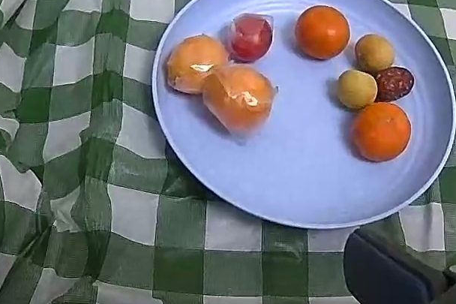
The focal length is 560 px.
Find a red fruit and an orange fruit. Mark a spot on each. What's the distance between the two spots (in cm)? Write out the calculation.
Red fruit: at (251, 34), depth ≈ 36.7 cm
Orange fruit: at (380, 133), depth ≈ 32.1 cm
Difference across the image ≈ 9.7 cm
Depth difference = 36.7 − 32.1 = 4.6 cm
Total distance = √(difference across the image² + depth difference²) = √(9.7² + 4.6²) = 10.7 cm
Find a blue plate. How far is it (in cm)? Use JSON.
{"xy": [297, 173], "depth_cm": 33.2}
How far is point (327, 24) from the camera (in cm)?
36.4
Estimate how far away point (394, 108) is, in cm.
32.7
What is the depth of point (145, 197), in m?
0.317
